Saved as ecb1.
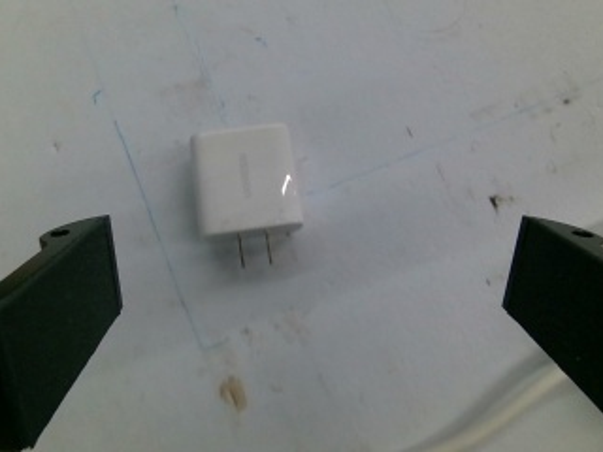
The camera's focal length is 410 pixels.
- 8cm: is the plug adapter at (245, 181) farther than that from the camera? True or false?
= true
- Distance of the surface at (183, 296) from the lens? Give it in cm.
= 19.3
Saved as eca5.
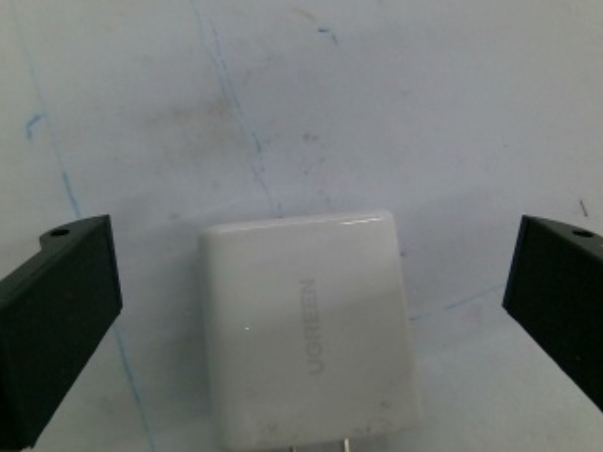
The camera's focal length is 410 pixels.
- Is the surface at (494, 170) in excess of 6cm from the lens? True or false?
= true
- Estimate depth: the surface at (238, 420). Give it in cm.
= 10.3
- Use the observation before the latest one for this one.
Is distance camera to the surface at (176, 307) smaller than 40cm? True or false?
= true
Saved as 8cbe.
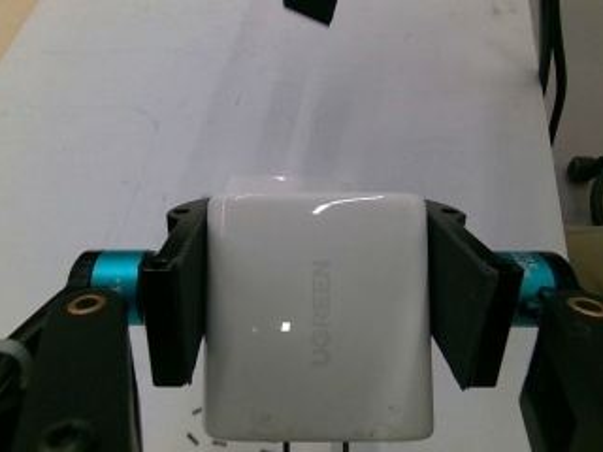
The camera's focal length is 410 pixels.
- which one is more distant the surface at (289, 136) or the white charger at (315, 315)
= surface at (289, 136)
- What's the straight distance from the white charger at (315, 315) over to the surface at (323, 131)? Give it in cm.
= 24.7
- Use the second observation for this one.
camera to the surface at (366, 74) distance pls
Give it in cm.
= 12.7
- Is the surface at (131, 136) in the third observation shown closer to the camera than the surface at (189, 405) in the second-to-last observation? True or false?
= false
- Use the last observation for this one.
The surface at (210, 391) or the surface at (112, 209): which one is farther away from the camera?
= surface at (112, 209)
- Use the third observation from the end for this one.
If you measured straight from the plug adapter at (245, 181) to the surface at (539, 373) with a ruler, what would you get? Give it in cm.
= 16.9
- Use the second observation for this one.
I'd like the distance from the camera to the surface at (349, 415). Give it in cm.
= 10.8
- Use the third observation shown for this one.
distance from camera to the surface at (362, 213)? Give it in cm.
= 9.6
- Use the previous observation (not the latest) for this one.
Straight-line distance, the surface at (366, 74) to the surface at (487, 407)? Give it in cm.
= 10.3
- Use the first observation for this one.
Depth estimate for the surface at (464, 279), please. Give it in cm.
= 21.1
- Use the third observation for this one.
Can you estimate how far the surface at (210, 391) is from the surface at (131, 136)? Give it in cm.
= 29.5
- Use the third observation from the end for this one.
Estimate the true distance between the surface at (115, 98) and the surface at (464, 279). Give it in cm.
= 20.4
